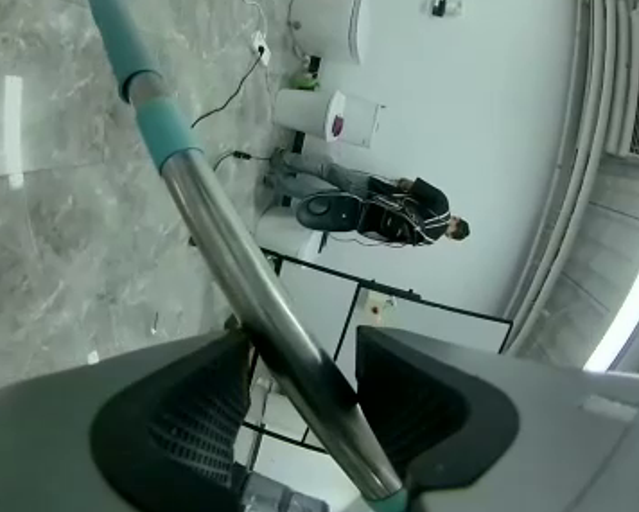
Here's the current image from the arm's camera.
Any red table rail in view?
No.

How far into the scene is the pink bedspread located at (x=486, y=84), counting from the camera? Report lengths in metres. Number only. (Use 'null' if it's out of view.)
null

